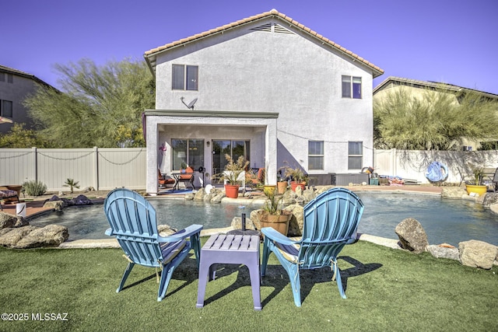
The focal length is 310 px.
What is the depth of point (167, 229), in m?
5.680
